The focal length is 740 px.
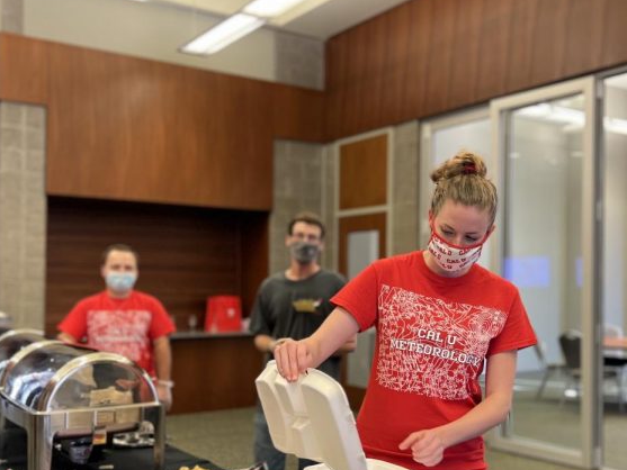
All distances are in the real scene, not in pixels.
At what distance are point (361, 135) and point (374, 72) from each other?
63cm

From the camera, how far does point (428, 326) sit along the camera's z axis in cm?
173

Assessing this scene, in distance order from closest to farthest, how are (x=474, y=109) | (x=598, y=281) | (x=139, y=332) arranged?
(x=139, y=332), (x=598, y=281), (x=474, y=109)

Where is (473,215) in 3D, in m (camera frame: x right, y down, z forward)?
(0.36, -0.04, 1.65)

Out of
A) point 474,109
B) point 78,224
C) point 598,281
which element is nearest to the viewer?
point 598,281

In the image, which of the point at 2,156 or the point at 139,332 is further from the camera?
the point at 2,156

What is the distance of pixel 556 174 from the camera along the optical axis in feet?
18.7

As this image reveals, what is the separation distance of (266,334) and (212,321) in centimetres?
428

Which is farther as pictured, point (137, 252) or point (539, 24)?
point (137, 252)

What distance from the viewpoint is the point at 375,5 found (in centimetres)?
711

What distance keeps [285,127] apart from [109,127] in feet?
6.17

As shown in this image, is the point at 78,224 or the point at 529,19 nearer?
the point at 529,19

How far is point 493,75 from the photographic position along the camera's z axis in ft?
19.7

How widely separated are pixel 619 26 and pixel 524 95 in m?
0.92

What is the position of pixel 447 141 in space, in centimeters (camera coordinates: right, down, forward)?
(120, -84, 666)

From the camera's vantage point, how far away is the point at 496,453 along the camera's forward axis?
581 centimetres

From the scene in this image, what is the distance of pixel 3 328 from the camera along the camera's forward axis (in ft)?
11.9

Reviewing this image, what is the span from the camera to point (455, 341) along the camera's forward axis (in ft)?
5.62

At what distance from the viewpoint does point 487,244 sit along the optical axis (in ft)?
20.1

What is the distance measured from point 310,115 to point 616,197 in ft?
14.7

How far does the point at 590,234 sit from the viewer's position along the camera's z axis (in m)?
5.26

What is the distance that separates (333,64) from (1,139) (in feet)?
11.4

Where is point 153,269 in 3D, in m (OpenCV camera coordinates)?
(-1.72, 0.37, 7.93)
